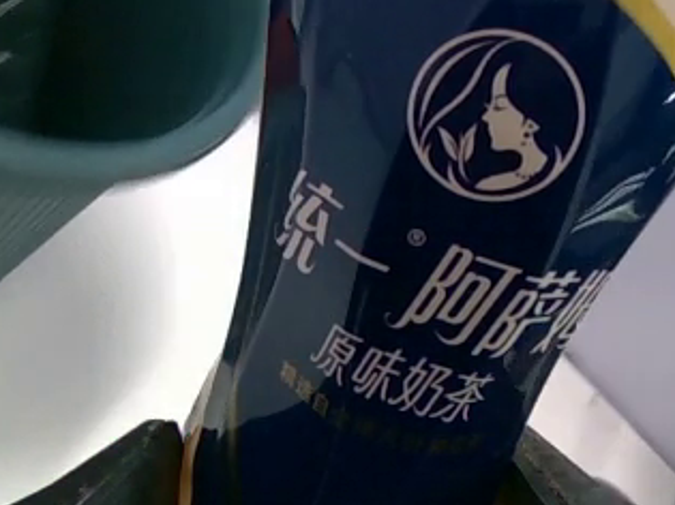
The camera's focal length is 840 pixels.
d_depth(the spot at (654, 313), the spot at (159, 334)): 169 mm
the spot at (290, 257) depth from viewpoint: 103 mm
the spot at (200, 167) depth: 625 mm
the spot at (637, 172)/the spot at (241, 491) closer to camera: the spot at (637, 172)
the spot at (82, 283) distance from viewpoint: 534 mm
